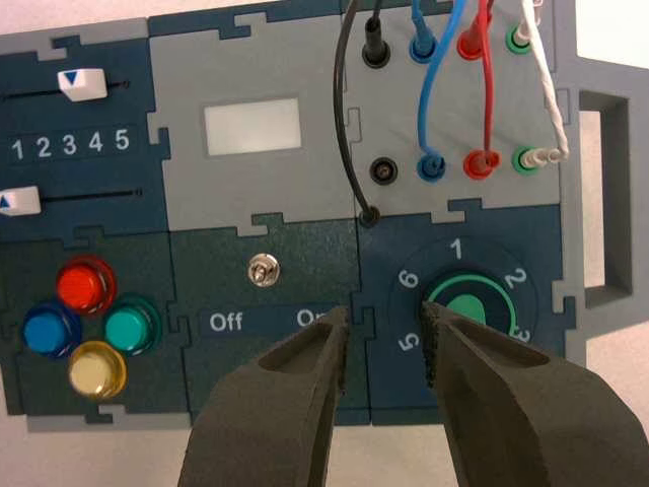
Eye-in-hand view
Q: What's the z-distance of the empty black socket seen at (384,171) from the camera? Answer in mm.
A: 212 millimetres
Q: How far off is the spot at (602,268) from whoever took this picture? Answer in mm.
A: 246 millimetres
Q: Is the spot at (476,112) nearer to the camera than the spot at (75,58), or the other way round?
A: the spot at (476,112)
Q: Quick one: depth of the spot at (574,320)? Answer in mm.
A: 202 millimetres
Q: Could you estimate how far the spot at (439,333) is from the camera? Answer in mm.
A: 116 millimetres
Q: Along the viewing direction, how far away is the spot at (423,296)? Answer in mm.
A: 214 millimetres
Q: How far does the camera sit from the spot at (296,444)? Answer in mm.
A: 70 millimetres
